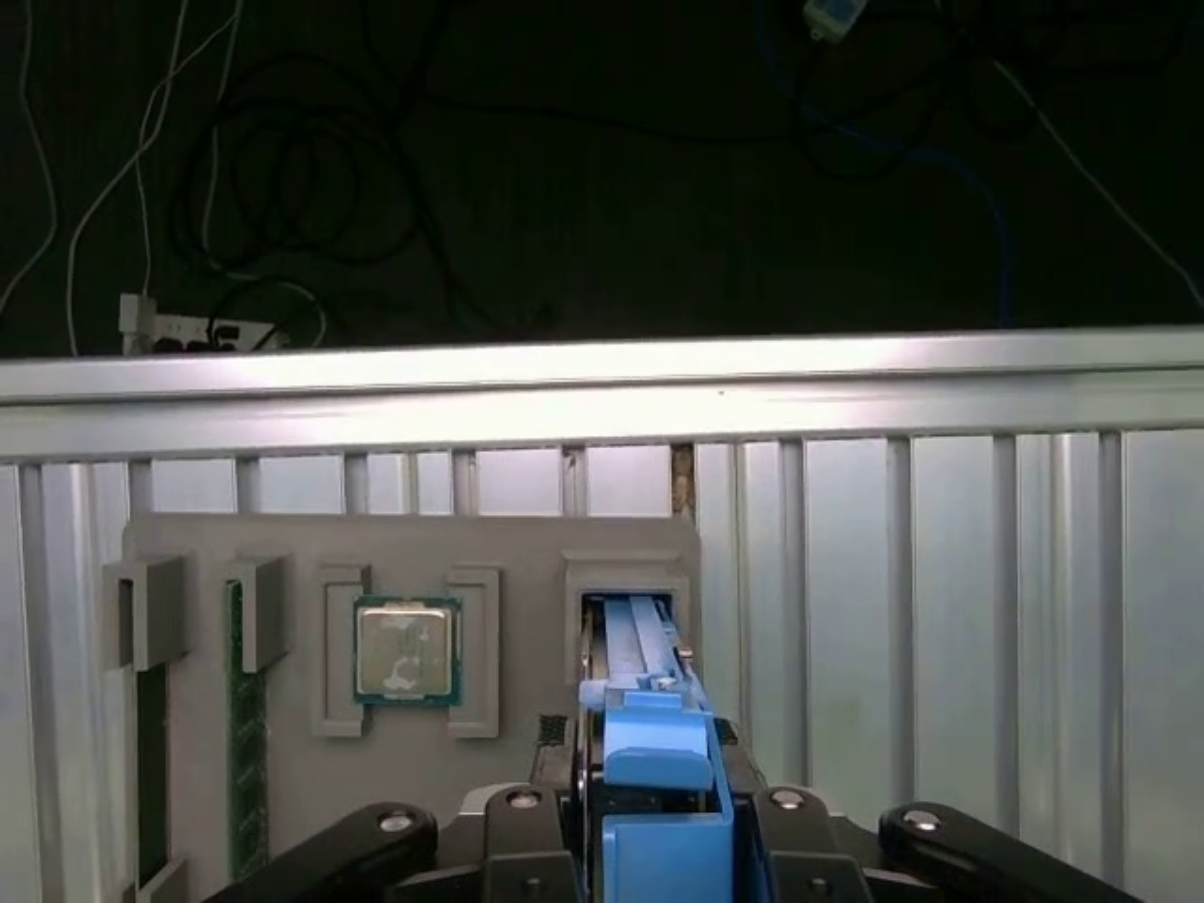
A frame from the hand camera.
Looking at the picture, what's the actual width of the processor chip? Answer in centimeters.
Answer:
~3.5 cm
How far does the camera sit from the processor chip? Answer in centimeters.
Answer:
~25.1 cm
